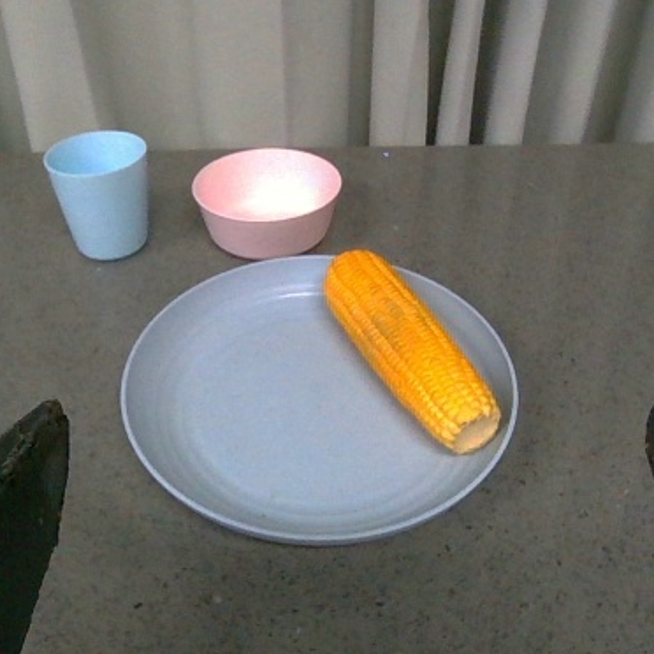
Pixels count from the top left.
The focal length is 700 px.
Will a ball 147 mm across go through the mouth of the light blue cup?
No
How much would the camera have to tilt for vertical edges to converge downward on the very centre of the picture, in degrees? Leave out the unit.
51
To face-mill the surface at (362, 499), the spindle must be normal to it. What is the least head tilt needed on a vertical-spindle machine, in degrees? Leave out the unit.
1
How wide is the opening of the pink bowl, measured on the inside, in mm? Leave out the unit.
107
